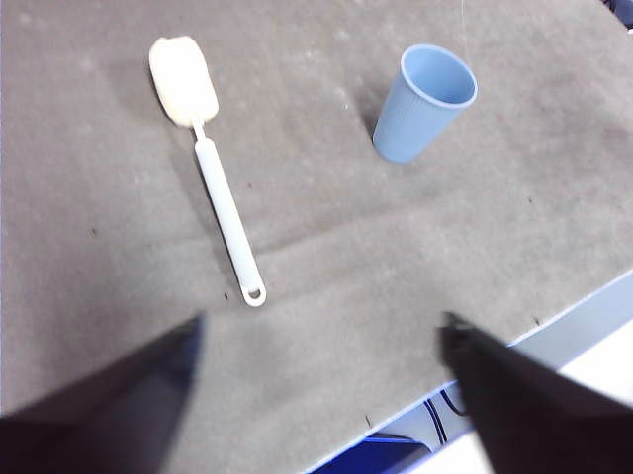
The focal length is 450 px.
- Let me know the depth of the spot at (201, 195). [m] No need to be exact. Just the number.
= 0.43
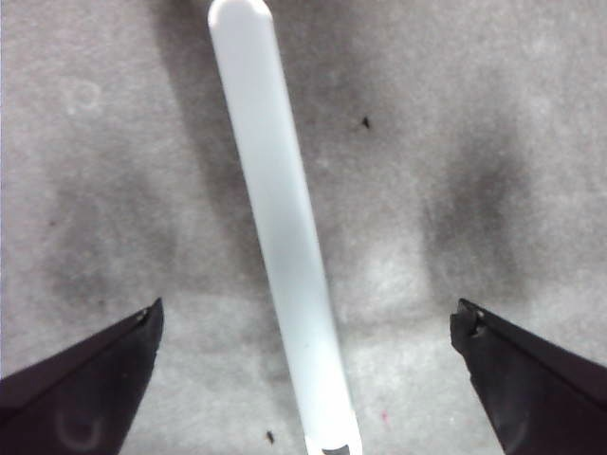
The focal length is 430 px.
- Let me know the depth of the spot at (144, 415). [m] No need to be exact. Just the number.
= 0.16
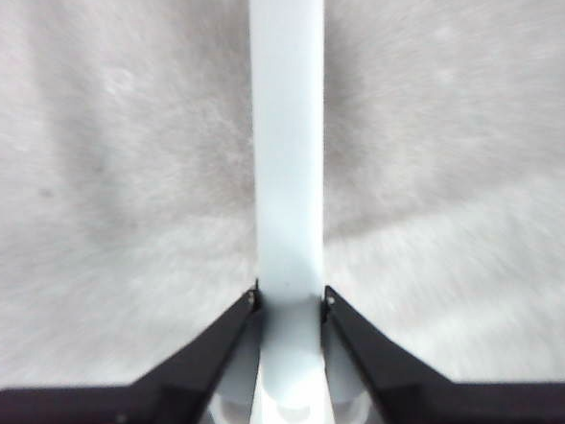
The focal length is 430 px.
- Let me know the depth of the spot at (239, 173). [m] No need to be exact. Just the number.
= 0.22
